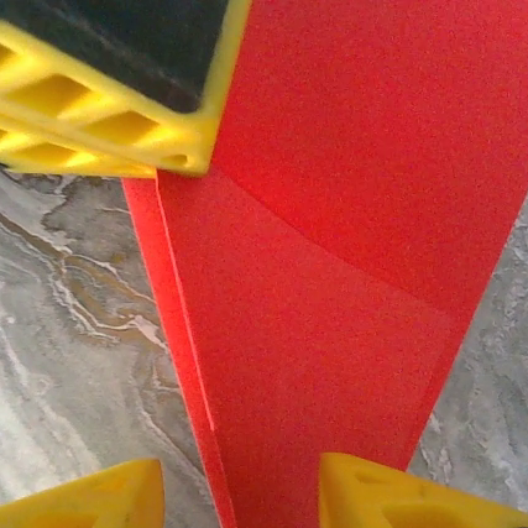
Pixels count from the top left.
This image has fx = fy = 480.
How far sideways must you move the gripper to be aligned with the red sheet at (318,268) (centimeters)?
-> 1.8 cm right
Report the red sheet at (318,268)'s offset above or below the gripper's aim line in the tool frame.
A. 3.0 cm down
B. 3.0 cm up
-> B.
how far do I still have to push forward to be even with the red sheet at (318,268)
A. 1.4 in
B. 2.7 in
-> A.
